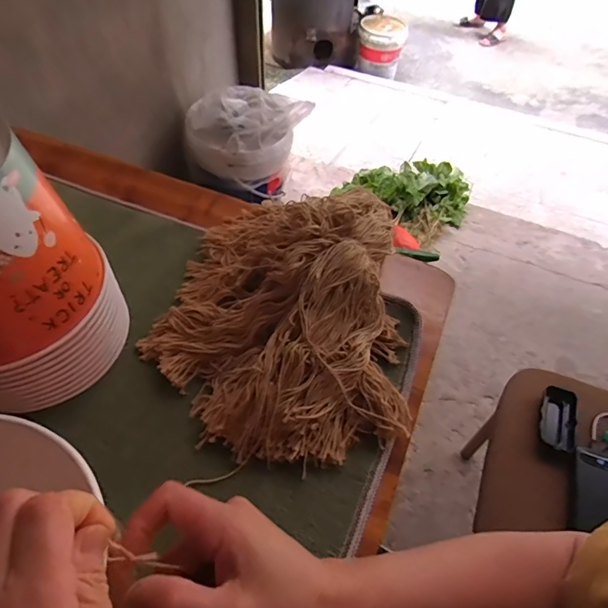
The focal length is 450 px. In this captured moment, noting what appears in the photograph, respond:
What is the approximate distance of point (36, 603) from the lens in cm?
16.8

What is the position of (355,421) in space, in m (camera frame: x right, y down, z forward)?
(0.045, 0.104, 0.393)

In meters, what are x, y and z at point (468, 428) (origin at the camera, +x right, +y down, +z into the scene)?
(0.415, 0.314, 1.128)

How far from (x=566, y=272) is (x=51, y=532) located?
1.60 m

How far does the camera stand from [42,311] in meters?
0.33

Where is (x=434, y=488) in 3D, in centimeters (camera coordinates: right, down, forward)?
(30.4, 43.0, 103.9)

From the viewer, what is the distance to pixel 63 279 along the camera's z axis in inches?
13.34

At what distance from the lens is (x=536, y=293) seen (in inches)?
55.25

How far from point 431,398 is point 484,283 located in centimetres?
46.1

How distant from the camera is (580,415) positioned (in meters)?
0.74

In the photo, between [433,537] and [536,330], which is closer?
[433,537]

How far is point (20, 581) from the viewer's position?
0.17 meters

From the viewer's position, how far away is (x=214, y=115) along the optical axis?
1161 millimetres

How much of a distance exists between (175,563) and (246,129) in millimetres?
1135

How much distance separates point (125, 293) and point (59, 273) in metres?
0.14

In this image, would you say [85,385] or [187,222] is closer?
[85,385]

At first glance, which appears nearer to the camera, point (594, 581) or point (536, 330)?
point (594, 581)

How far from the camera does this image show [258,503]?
36.5 cm

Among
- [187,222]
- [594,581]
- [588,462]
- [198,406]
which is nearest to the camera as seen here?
[594,581]

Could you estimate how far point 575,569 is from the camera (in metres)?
0.30

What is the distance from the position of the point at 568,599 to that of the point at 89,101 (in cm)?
117.0

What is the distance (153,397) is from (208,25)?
1251mm

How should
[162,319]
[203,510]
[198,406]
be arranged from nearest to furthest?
1. [203,510]
2. [198,406]
3. [162,319]
